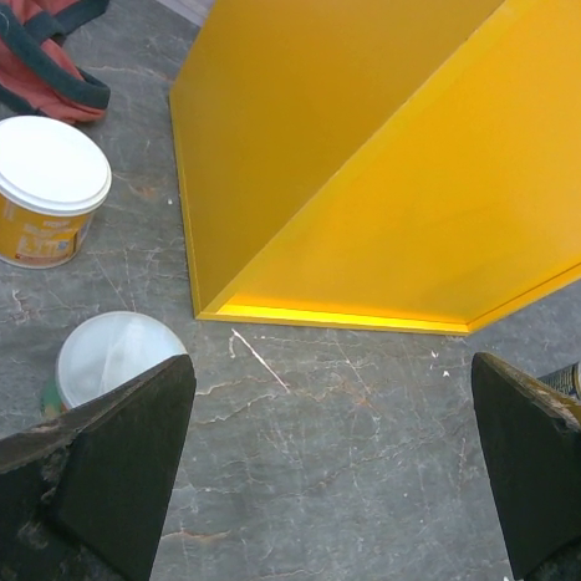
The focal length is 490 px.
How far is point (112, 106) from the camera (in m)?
0.418
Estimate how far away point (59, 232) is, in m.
0.288
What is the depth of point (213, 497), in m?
0.320
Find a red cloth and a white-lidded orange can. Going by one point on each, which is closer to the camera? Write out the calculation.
Red cloth: pixel (4, 46), depth: about 32.2 cm
White-lidded orange can: pixel (46, 183), depth: about 26.9 cm
Compare the depths: 26.9 < 32.2
Closer to the camera: white-lidded orange can
